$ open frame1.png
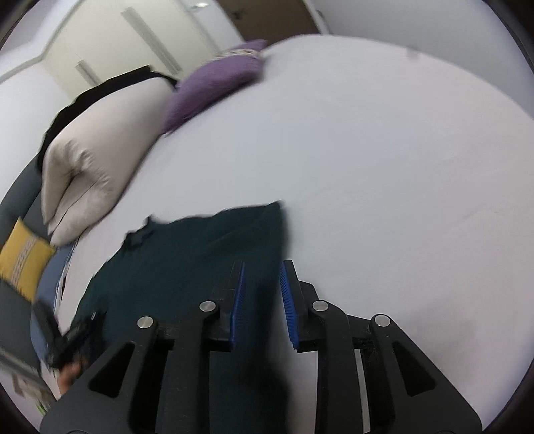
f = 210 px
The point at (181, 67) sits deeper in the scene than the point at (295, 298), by 55.4 in.
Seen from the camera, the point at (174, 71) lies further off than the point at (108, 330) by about 51.1 in.
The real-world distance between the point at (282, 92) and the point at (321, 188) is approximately 11.3 in.
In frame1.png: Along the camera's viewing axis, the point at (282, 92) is 14.1 in out.
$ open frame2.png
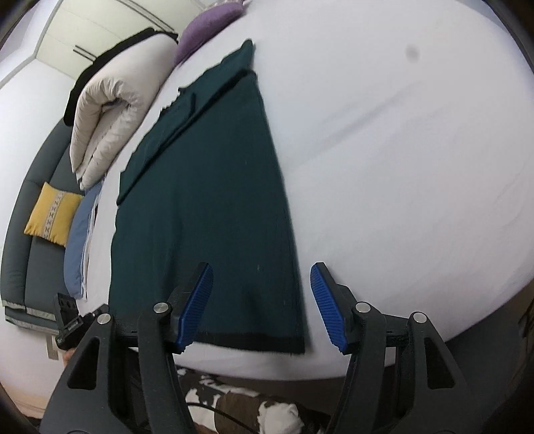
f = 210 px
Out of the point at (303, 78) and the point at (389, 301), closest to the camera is the point at (389, 301).
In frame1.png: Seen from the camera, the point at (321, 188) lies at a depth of 7.0 in.
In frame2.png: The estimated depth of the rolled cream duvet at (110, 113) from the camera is 30.1 in.
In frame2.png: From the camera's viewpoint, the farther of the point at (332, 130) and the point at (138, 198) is the point at (138, 198).
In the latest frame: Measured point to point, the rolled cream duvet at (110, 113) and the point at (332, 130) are 44.6 in apart.
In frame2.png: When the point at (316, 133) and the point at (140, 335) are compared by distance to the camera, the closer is the point at (140, 335).
